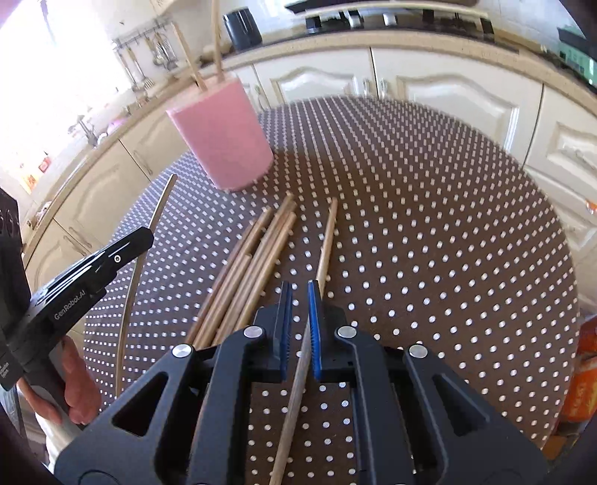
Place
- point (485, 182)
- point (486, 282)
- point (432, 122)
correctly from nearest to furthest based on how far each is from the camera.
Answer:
1. point (486, 282)
2. point (485, 182)
3. point (432, 122)

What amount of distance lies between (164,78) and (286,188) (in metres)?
1.554

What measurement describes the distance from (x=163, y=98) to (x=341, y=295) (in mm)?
1041

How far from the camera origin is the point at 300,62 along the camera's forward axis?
1.712 feet

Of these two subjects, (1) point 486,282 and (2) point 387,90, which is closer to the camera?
(1) point 486,282

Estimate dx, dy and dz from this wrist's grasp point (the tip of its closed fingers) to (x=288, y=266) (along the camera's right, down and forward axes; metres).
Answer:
(-0.009, -0.009, 0.040)

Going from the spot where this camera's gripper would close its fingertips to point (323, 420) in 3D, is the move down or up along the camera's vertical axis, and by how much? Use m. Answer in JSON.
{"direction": "down", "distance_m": 0.073}

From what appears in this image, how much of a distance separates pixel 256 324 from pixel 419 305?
0.100 m

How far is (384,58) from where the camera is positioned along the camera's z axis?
0.390 meters

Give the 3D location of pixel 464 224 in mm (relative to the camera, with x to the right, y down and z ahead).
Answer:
(128, -4, 146)

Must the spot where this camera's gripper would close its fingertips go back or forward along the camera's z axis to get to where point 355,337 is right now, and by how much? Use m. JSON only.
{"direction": "back", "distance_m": 0.054}

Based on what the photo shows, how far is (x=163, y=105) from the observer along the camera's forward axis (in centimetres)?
75.1

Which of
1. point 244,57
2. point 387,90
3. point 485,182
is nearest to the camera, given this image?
point 485,182

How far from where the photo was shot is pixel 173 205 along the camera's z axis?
0.271m

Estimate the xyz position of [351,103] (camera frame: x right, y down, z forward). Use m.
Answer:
(0.079, -0.194, 0.310)

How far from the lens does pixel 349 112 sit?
11.43 inches

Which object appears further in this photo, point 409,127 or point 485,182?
point 409,127

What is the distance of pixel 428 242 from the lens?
14.8 cm

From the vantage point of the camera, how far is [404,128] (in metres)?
0.237

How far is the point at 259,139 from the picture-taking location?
23.3cm

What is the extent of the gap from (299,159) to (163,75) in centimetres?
152.9

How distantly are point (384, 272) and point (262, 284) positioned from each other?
86mm

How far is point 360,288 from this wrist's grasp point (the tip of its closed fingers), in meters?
0.041

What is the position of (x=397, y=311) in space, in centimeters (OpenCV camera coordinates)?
(6.0, 5.0, 12.7)

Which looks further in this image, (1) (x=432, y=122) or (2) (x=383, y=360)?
(1) (x=432, y=122)

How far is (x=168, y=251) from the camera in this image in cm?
22.0

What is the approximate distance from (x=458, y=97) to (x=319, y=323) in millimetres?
545
